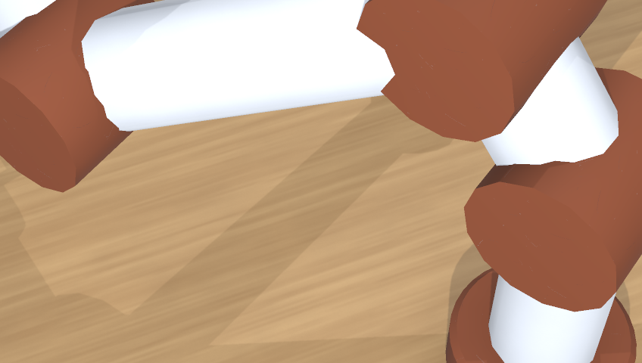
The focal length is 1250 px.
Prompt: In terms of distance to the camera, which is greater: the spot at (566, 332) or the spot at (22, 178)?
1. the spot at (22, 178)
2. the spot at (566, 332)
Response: 1. the spot at (22, 178)

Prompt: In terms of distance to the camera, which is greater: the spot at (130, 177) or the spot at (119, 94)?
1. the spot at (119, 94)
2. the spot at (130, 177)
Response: 2. the spot at (130, 177)

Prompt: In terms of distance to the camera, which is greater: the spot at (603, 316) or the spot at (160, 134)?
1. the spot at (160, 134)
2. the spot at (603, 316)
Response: 1. the spot at (160, 134)

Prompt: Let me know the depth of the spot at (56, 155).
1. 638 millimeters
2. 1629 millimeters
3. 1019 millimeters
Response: 1. 638 millimeters

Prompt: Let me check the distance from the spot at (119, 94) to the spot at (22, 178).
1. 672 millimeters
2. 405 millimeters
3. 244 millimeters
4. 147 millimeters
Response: 3. 244 millimeters

